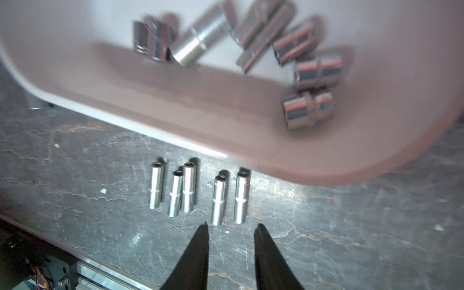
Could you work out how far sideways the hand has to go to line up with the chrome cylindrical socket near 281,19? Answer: Right 3.6 centimetres.
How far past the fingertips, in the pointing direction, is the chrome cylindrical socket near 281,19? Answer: 8.0 centimetres.
